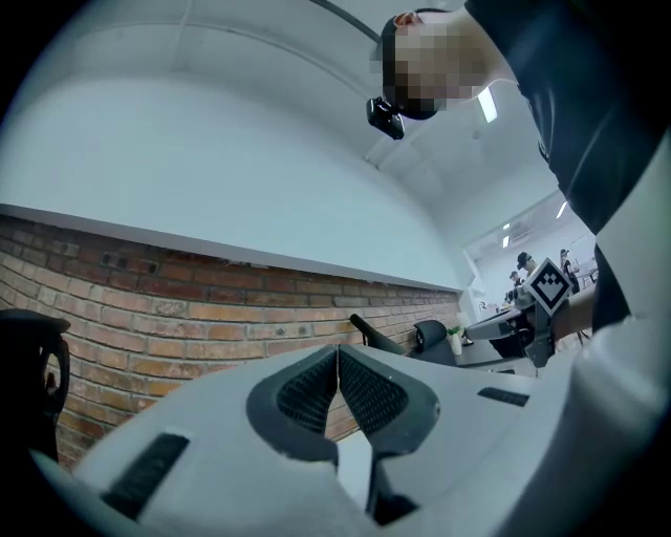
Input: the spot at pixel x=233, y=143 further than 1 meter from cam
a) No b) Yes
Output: a
